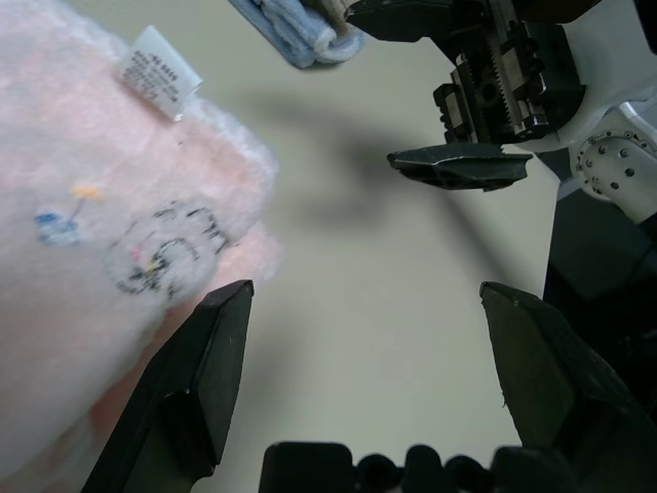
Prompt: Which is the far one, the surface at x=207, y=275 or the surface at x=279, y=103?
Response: The surface at x=279, y=103.

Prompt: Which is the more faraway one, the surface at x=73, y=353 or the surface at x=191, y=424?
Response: The surface at x=73, y=353.

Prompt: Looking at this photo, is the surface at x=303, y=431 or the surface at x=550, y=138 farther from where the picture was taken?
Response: The surface at x=550, y=138.

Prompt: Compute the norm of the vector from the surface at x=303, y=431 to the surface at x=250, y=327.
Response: Approx. 5.3 cm.

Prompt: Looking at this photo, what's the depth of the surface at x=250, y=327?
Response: Approx. 19.2 cm.

